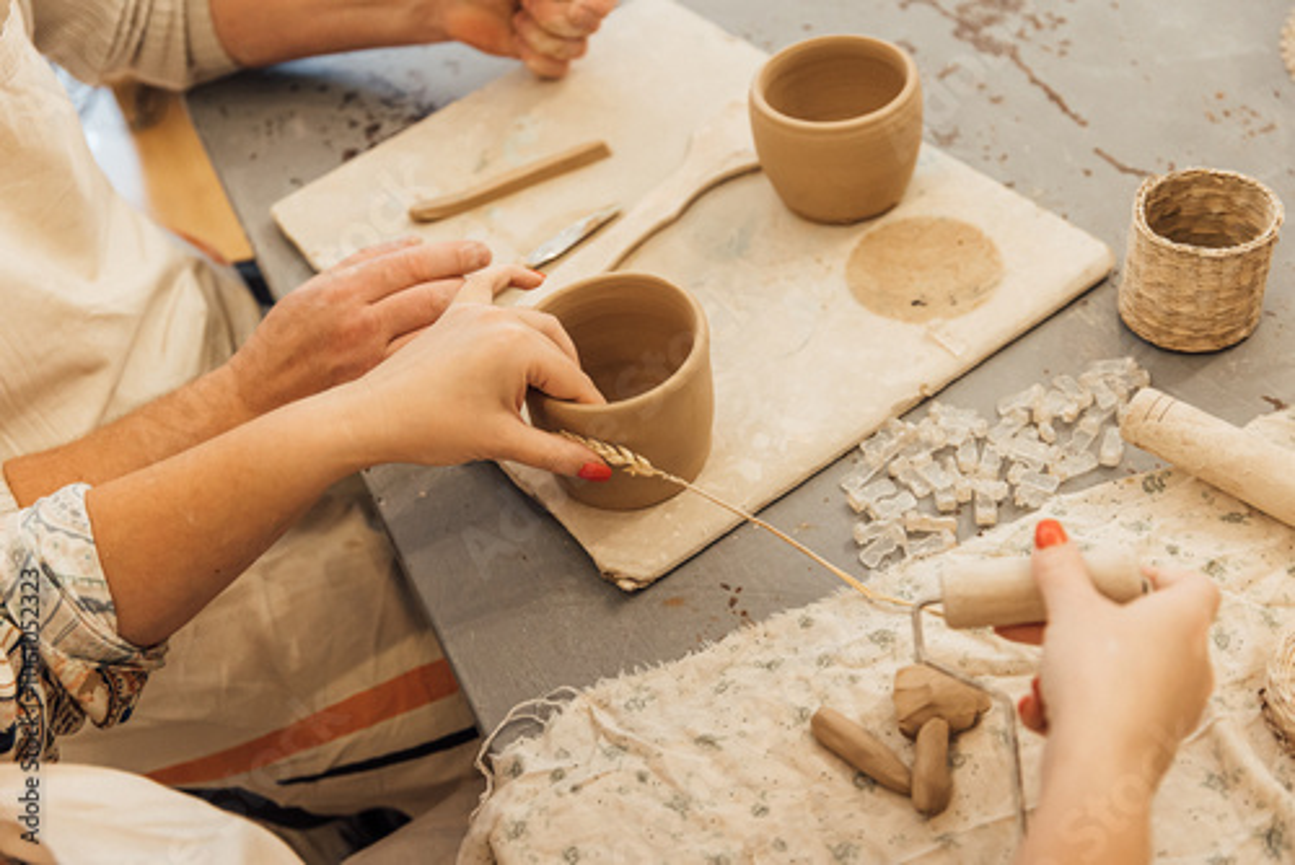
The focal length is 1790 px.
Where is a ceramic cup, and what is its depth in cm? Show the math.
Position in the image: (635, 381)
Opposite edges: (625, 273), (646, 506)
Size in the image = sqrt((646 - 625)^2 + (506 - 273)^2) = 234 px
Real size ≈ 10.8 cm
Distance = focal length * real size / size in the image = 1790 * 10.8 / 234 = 82.6 cm
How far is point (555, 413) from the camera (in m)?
0.789
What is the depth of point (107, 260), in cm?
93.8
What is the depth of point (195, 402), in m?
0.884
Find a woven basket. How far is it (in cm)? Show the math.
Position in the image: (1197, 260)
Opposite edges: (1169, 348), (1226, 172)
Size in the image = sqrt((1226 - 1169)^2 + (348 - 172)^2) = 185 px
Real size ≈ 8.5 cm
Distance = focal length * real size / size in the image = 1790 * 8.5 / 185 = 82.2 cm
